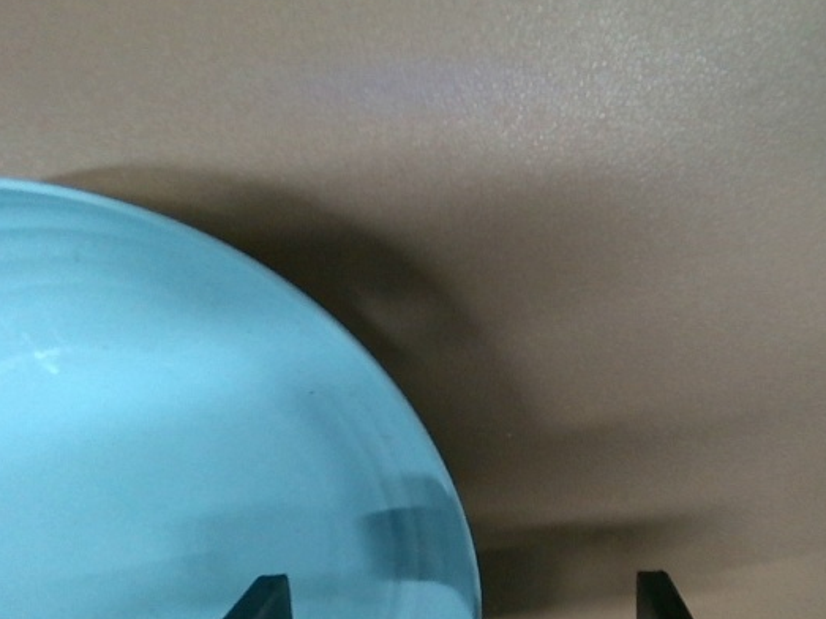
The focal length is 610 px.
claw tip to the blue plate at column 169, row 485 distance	8.4 cm
